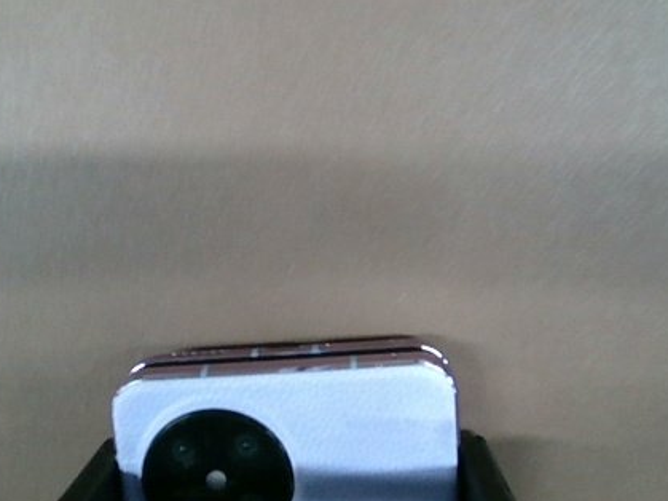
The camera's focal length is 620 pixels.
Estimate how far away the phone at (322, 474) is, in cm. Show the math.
Actual size ≈ 7.1 cm
Opposite edges: (123, 480), (456, 471)
Size in pixels = √((456 − 123)² + (480 − 471)²) = 333 px
Depth = focal length × actual size / size in pixels = 620 × 7.1 / 333 = 13.2 cm
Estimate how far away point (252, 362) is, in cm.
13.5
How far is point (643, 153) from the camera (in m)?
0.136
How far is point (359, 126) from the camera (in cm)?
13.9
